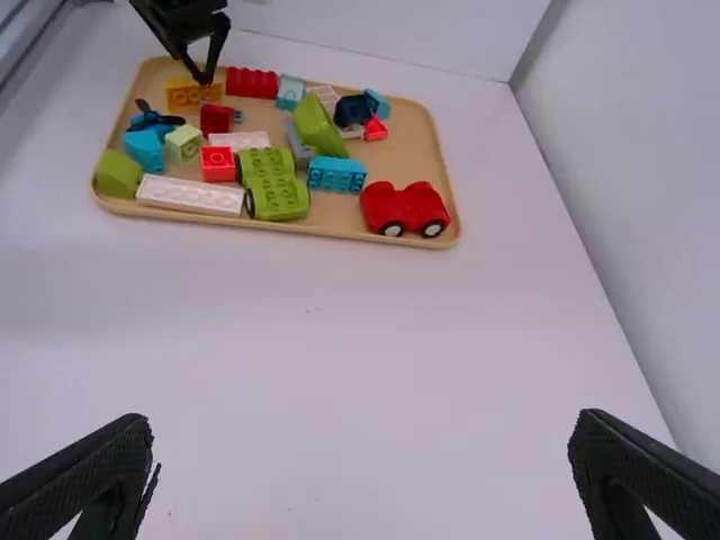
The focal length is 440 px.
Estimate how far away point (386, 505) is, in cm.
32.0
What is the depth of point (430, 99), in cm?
66.9
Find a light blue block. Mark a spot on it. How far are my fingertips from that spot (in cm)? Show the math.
Where the fingertips would meet: at (364, 437), depth ≈ 9.5 cm
Light blue block: at (378, 104), depth ≈ 57.4 cm
Ahead = object depth − fingertip depth = 57.4 − 9.5 = 47.9 cm
Right of the fingertips ≈ 2.2 cm
Down from the fingertips ≈ -25.8 cm
Distance = √(ahead² + right² + down²) = √(47.9² + 2.2² + (-25.8)²) = 54.5 cm
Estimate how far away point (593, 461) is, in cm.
8.6
